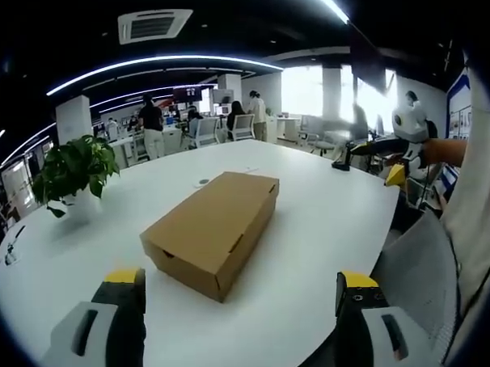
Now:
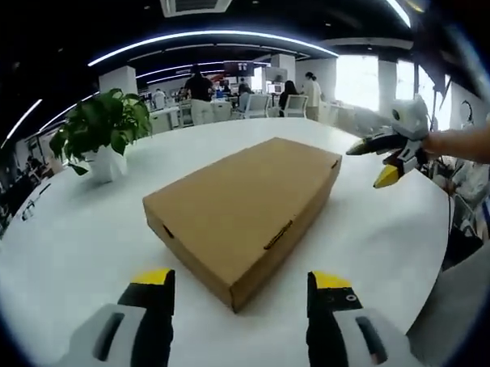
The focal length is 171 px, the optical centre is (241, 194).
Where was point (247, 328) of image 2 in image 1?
[232, 310]
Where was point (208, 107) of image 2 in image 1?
[160, 137]
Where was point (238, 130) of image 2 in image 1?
[193, 161]
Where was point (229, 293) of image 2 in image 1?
[215, 281]
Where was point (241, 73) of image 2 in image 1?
[189, 98]
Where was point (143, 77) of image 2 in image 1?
[96, 106]
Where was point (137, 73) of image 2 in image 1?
[91, 103]
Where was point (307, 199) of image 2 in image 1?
[251, 218]
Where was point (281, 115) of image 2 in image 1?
[230, 136]
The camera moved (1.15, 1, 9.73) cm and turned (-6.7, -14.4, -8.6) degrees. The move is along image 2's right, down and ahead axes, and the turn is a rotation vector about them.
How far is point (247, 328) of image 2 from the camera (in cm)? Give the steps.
Same point in image 1: (232, 310)
Lens distortion: too large to triangulate
Depth ≈ 14.0 cm
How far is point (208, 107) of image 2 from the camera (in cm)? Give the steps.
Same point in image 1: (160, 137)
Lens distortion: too large to triangulate
Depth ≈ 245.8 cm
